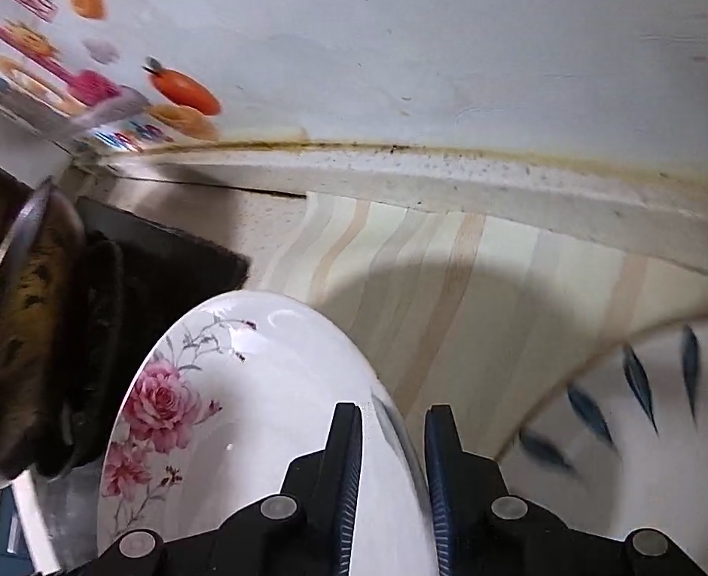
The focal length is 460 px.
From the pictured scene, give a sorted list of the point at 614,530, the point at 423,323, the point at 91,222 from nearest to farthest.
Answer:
the point at 614,530 → the point at 423,323 → the point at 91,222

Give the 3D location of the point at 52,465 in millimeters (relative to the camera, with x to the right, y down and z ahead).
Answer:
(-243, 138, 293)

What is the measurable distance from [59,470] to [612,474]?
0.378 m

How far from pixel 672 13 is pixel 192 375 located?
0.224 m

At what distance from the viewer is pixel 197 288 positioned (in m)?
0.366

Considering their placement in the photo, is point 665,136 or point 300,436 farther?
point 300,436

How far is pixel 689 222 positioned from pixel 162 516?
0.263 meters

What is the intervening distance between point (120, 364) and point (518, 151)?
1.051 feet

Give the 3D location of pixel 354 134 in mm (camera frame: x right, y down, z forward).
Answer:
(-1, -82, 240)

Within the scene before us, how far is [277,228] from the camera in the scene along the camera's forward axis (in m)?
0.337

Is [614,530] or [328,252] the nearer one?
[614,530]

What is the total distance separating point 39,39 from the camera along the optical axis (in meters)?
0.261

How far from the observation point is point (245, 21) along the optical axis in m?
0.176

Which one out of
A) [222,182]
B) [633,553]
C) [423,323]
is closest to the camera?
[633,553]

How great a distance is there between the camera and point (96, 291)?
34.2 cm

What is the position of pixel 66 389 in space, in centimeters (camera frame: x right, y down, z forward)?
(-21.0, 7.2, 28.5)

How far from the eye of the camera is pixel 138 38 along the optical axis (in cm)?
22.0

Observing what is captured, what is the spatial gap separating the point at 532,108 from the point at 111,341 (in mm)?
323

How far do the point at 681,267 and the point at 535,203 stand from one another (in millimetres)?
71

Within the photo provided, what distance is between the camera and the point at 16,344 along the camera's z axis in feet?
0.784

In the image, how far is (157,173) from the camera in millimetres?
484

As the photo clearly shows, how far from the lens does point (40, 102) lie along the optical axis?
1.509 ft
